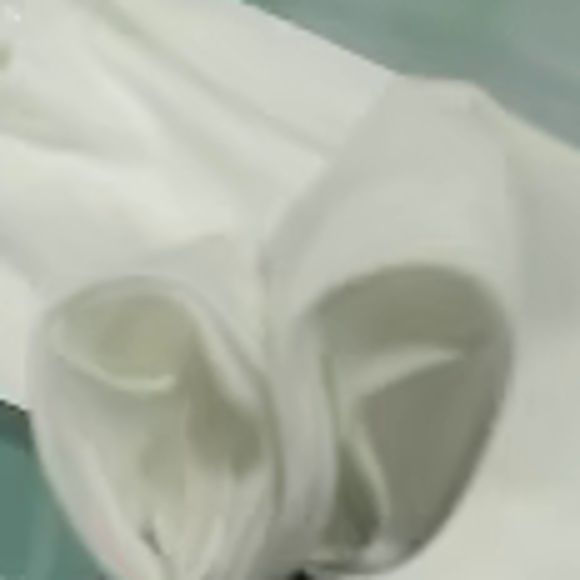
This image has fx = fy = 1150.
[request] Estimate the distance from the camera to pixel (497, 132). A rough figure will do.
[reply] About 38 cm.
[request] checking depth order, pixel (577, 492) or pixel (132, 47) nearer the camera?
[reply] Pixel (577, 492).
[request] Using depth, how far is pixel (282, 147) from pixel (577, 492)? A rough figure will do.
[reply] About 15 cm.
[request] From the camera, how far is pixel (532, 82)? A rough figure will do.
[reply] About 39 cm.
[request] Estimate the distance from the camera to pixel (282, 147). A rough figure will do.
[reply] About 40 cm.
[request] i need the depth for pixel (217, 62)
A rough figure will do.
[reply] About 41 cm.
[request] Looking at this photo, what's the depth of pixel (547, 187)? A rough figure will do.
[reply] About 37 cm.
